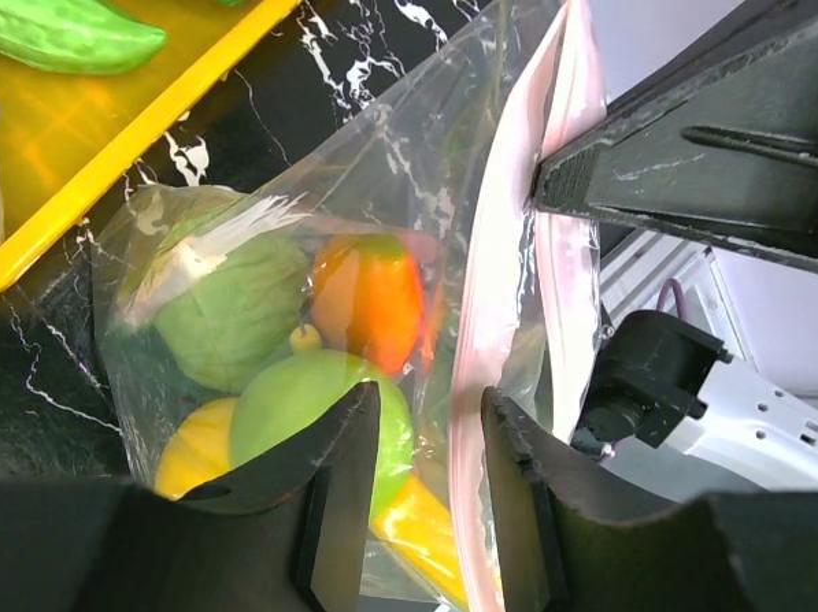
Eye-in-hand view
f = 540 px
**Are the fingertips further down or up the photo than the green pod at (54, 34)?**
down

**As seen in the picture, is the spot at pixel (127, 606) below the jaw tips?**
yes

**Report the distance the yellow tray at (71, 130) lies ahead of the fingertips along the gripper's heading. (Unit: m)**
0.192 metres

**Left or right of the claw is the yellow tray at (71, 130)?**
left

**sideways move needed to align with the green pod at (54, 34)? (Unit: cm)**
left by 18.4 centimetres

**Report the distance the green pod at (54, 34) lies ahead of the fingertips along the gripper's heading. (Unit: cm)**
19.1 centimetres

